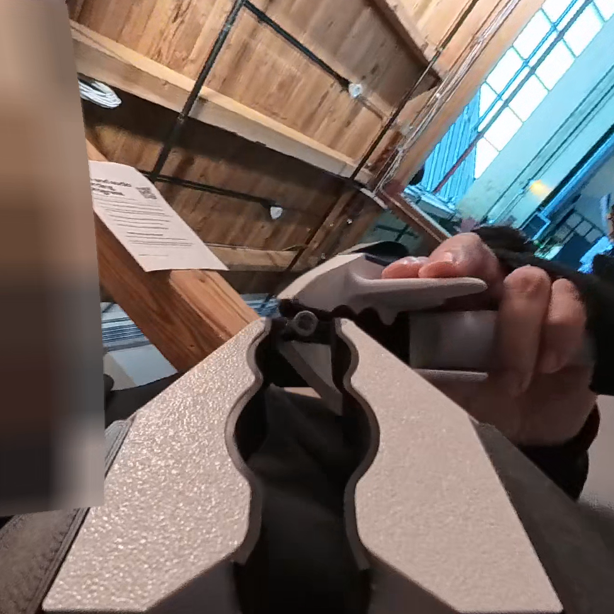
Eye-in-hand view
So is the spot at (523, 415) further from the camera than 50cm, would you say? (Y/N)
N

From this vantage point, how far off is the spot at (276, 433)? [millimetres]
430mm

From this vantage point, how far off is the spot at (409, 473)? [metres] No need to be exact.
0.08m

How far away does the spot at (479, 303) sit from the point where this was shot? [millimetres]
214mm

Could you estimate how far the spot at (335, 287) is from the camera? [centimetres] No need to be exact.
17cm

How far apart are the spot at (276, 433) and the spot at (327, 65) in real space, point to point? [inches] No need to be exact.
170in

